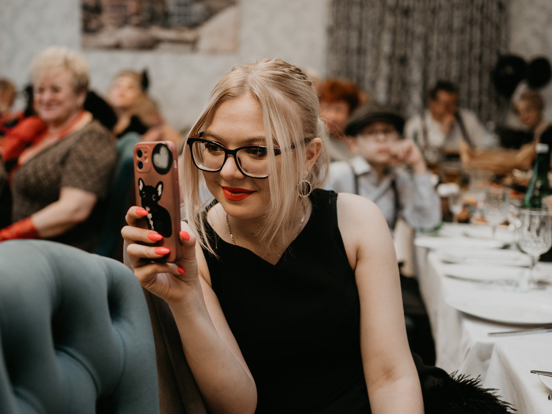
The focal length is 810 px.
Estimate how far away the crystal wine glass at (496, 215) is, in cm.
255.8
